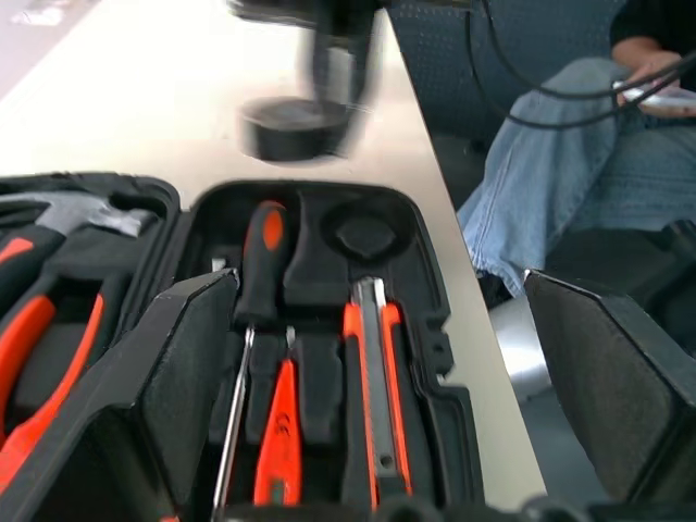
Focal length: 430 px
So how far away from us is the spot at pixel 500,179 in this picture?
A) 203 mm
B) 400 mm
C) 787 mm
C

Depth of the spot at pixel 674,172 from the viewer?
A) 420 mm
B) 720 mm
B

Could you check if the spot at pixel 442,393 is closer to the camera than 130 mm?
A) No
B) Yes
A

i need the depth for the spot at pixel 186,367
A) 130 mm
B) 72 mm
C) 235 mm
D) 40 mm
B

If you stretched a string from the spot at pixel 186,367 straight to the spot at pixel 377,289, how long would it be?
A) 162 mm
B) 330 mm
A

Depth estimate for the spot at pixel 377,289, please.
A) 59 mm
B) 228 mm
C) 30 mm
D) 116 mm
B

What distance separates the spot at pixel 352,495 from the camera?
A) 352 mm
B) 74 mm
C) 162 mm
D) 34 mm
C

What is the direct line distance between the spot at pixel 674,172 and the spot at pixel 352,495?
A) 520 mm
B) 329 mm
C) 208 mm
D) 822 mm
D

